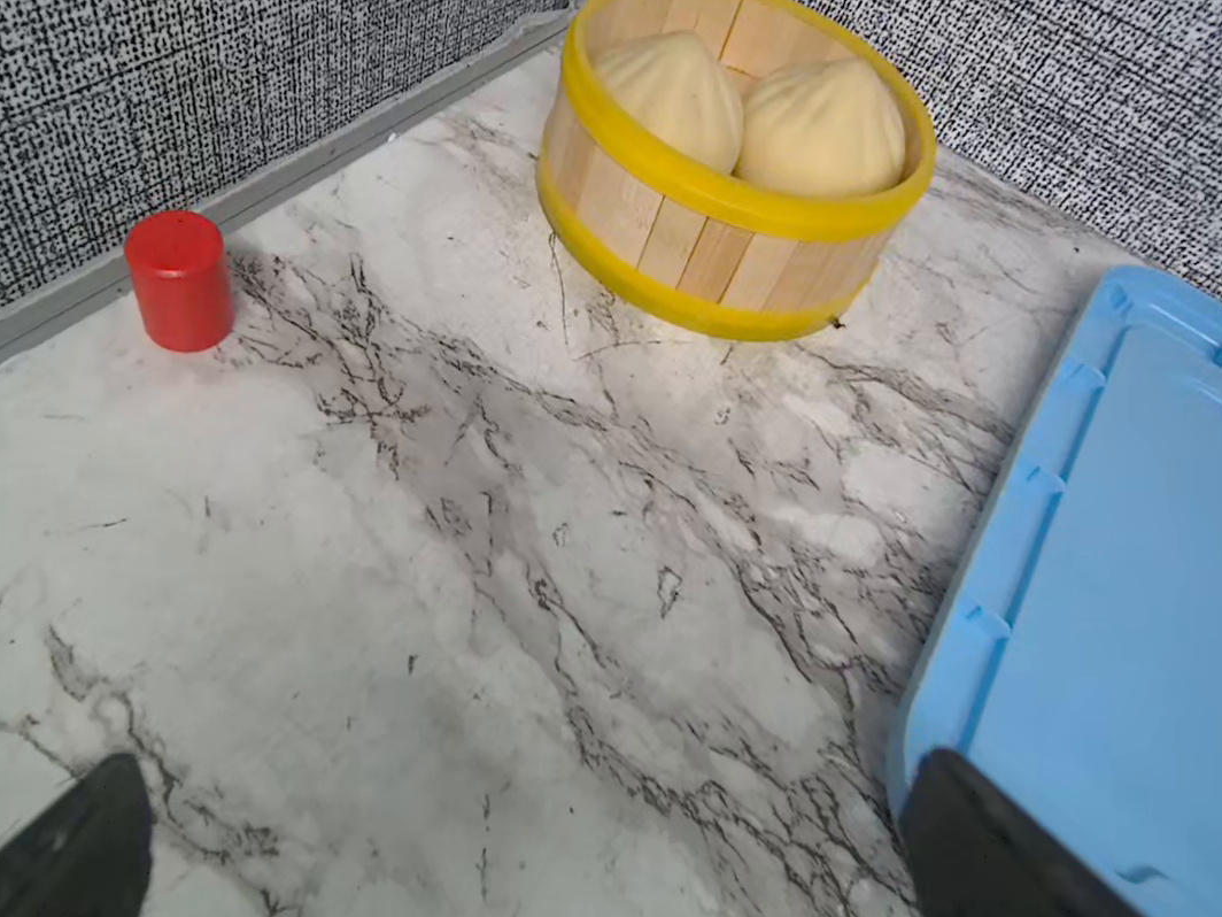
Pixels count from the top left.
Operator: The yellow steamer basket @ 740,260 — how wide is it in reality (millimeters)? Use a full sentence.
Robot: The true width of the yellow steamer basket @ 740,260 is 140 mm.
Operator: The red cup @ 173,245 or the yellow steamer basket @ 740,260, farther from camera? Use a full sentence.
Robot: Looking at the red cup @ 173,245 and the yellow steamer basket @ 740,260, the one further back is the yellow steamer basket.
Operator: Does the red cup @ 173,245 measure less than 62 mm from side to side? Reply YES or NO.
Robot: YES
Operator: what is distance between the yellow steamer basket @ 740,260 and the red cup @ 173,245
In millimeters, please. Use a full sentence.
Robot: Going straight from the yellow steamer basket @ 740,260 to the red cup @ 173,245 covers 201 mm.
